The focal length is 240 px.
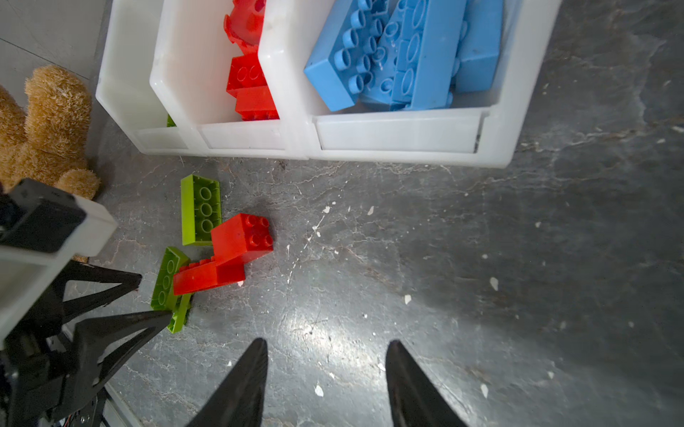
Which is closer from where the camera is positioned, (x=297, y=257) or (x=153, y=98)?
(x=297, y=257)

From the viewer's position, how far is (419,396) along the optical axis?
6.5 centimetres

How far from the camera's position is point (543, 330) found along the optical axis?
12.7cm

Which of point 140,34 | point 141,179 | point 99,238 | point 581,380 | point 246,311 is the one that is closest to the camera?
point 581,380

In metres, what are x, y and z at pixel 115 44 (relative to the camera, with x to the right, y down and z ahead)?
(-0.219, -0.161, 0.243)

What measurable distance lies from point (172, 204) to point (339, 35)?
27.2 centimetres

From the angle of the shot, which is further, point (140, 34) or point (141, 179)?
point (141, 179)

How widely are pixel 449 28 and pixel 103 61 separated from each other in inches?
12.59

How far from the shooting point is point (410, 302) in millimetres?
159

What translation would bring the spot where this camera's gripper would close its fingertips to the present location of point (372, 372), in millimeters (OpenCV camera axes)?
(28, 52, 70)

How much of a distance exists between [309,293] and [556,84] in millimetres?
203

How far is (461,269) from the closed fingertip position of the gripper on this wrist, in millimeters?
97

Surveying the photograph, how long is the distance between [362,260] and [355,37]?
0.437 ft

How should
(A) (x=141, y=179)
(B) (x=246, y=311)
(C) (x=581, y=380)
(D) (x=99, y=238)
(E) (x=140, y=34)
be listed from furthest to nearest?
(A) (x=141, y=179)
(E) (x=140, y=34)
(B) (x=246, y=311)
(D) (x=99, y=238)
(C) (x=581, y=380)

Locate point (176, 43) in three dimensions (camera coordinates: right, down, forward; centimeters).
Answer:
(-12.2, -12.6, 18.9)

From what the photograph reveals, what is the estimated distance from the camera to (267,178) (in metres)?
0.228

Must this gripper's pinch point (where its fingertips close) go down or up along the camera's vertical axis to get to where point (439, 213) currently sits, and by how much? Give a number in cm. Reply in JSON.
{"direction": "up", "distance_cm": 5.1}

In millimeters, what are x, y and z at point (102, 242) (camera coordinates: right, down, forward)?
(-159, 18, 166)

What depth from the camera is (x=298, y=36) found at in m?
0.133

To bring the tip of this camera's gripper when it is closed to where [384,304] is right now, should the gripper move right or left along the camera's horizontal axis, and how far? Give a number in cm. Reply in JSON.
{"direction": "right", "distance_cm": 3.6}

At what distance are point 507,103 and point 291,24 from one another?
113 millimetres

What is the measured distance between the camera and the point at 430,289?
15.4cm

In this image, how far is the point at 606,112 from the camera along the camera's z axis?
124mm

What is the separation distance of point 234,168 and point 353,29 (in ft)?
0.560

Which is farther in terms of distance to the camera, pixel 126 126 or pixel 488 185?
pixel 126 126

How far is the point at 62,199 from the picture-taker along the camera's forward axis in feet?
0.500

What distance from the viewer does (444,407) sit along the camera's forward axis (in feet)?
0.204
